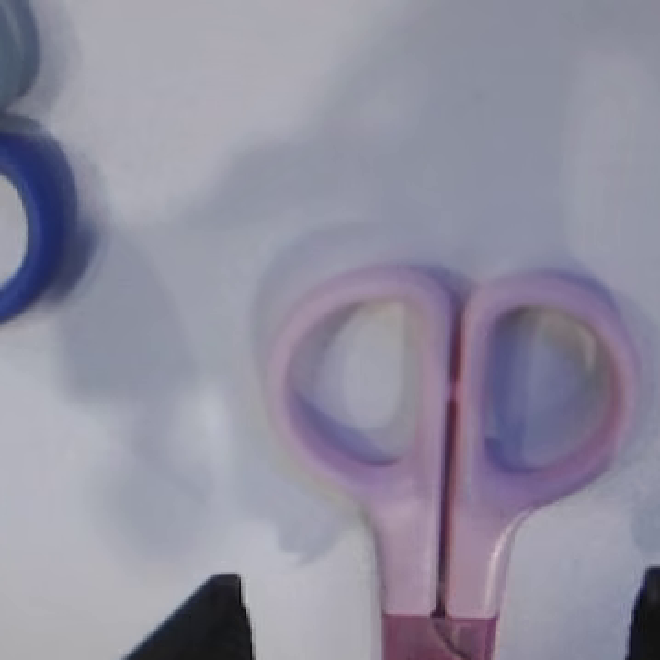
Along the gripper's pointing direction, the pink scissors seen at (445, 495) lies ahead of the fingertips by 0.019 metres.
